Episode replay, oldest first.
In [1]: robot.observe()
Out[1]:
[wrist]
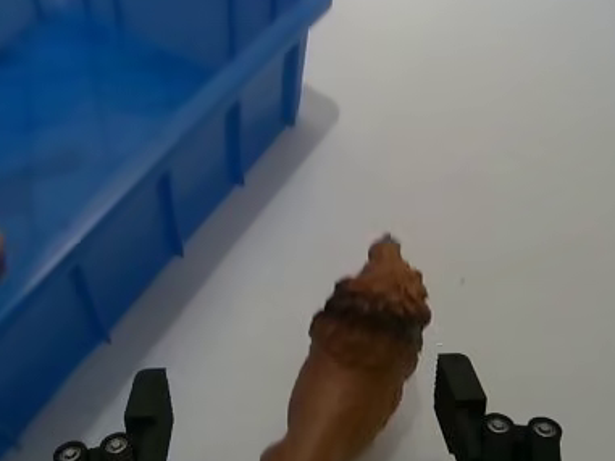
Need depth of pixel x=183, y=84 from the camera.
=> 323 mm
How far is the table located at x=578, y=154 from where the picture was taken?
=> 320 mm
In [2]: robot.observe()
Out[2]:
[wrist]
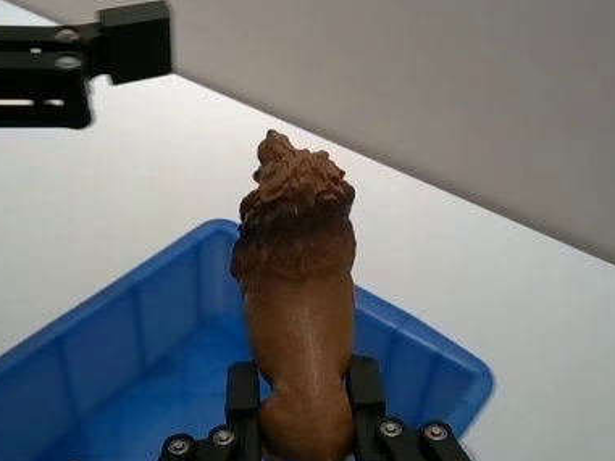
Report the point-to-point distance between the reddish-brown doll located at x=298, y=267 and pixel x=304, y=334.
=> 17 mm
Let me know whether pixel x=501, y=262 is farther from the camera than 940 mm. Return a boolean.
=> False
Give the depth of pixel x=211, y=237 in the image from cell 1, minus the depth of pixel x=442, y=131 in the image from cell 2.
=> -246 mm
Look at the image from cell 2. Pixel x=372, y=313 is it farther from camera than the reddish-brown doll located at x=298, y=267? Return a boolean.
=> True
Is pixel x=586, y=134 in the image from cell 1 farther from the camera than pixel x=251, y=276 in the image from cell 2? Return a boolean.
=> True
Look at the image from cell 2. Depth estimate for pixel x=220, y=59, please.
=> 618 mm
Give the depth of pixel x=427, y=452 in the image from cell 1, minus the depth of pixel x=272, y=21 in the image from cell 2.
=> -338 mm
